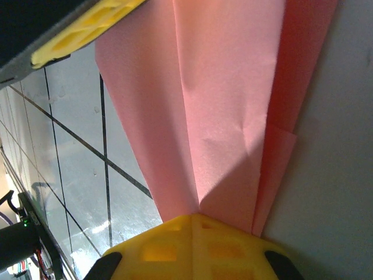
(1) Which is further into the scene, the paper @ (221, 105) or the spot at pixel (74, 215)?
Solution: spot at pixel (74, 215)
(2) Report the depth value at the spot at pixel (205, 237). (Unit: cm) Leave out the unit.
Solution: 7.1
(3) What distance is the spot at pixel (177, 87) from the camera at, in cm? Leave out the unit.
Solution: 8.5
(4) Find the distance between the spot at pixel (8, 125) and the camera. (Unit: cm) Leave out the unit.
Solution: 39.6
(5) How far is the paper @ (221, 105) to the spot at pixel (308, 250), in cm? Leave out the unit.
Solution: 4.7
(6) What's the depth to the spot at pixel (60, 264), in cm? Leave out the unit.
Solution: 33.6
